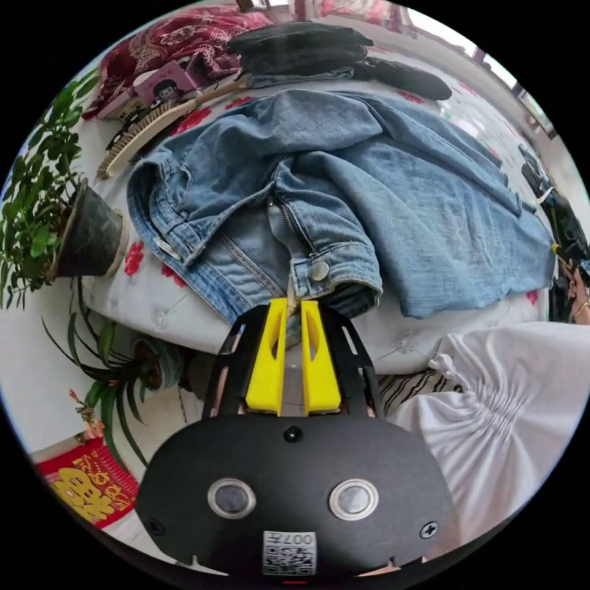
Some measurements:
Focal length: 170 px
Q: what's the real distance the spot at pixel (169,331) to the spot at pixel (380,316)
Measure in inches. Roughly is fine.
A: 15 inches
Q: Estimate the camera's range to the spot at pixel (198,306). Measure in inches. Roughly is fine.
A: 10 inches
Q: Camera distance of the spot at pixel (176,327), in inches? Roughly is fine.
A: 11 inches
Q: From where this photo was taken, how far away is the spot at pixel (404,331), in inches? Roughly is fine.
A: 9 inches
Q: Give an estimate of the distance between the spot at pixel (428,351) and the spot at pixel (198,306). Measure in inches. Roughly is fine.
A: 15 inches
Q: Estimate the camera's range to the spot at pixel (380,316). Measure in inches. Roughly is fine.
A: 9 inches
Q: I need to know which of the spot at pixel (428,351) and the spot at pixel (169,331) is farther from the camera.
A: the spot at pixel (169,331)
